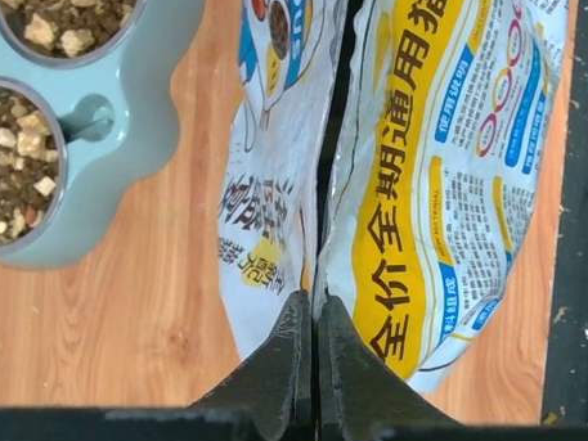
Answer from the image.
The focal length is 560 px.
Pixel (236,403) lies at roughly 80 millimeters from the camera.
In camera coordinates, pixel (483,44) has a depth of 194 millimeters.
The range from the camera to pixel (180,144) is 444 millimeters.
